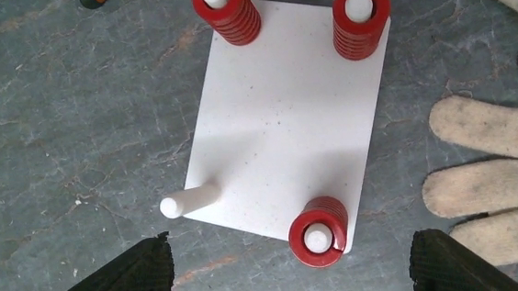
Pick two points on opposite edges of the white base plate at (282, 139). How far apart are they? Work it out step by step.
Actual size ~ 15.8 cm
Edges: (264, 235), (306, 5)
Size in pixels = sqrt((306 - 264)**2 + (235 - 5)**2) = 234 px
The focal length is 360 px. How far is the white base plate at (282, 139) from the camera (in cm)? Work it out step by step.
Distance from the camera = focal length * actual size / size in pixels = 360 * 15.8 / 234 = 24.3 cm
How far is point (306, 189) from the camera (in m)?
0.24
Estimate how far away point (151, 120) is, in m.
0.27
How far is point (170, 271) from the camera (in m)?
0.10
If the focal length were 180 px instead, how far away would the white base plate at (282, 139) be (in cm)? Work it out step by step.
Distance from the camera = focal length * actual size / size in pixels = 180 * 15.8 / 234 = 12.2 cm
